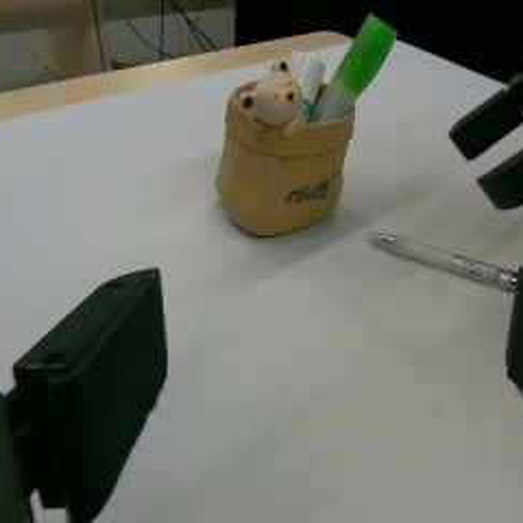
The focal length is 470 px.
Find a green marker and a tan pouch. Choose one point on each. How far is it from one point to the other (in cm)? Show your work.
Green marker: pixel (362, 59), depth: about 27.6 cm
Tan pouch: pixel (280, 171), depth: about 27.3 cm
Difference in the image plane: about 8.2 cm
Depth difference = 27.6 - 27.3 = 0.3 cm
Total distance = sqrt(difference in the image plane^2 + depth difference^2) = sqrt(8.2^2 + 0.3^2) = 8.2 cm
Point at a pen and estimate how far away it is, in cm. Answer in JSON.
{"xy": [471, 269], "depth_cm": 29.5}
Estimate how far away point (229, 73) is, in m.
0.50
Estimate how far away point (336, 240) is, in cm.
31.3
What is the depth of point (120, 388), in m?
0.08
